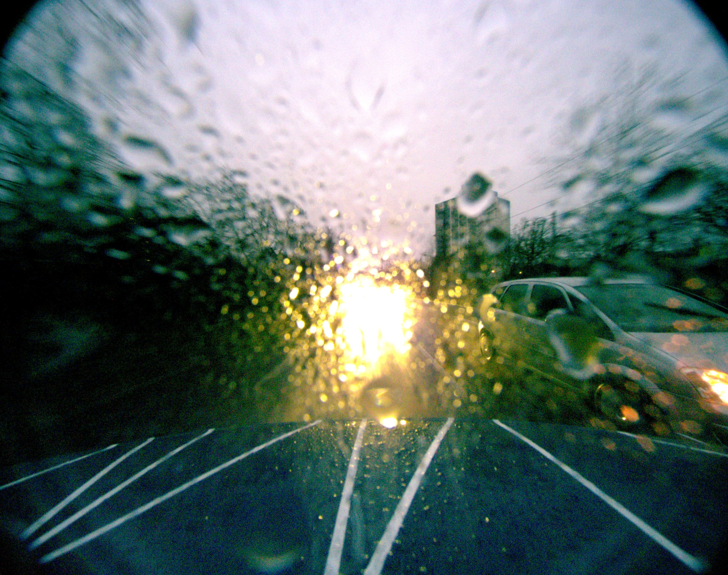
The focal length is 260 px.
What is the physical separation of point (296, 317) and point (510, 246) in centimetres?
4426

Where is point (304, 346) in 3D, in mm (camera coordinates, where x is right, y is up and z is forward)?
(-1807, -1646, 7546)

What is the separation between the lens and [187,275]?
13559 millimetres

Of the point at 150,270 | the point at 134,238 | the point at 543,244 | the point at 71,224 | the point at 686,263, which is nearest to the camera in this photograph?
the point at 71,224

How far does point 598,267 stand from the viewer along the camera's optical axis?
36.8m

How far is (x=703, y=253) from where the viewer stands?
2583cm

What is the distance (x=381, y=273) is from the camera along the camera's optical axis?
67501 mm

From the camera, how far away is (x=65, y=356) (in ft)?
11.4

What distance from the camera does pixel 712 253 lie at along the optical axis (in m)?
25.5

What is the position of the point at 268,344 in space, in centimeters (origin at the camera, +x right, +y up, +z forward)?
(-297, -164, 781)

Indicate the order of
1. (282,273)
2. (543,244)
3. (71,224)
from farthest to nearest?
(543,244)
(282,273)
(71,224)

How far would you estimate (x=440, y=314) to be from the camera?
538 inches

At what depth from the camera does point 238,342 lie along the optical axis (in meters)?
7.47

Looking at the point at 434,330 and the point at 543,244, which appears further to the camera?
the point at 543,244

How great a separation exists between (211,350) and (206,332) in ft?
6.61

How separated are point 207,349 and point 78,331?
321 cm

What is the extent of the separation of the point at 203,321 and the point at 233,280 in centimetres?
809

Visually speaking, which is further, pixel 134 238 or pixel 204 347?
pixel 134 238

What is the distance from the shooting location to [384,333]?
8896 millimetres

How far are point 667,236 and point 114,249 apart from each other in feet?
149

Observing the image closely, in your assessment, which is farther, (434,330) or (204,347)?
(434,330)

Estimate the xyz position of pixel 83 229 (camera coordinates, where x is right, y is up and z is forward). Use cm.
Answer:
(-416, 90, 377)

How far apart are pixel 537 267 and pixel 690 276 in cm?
1854
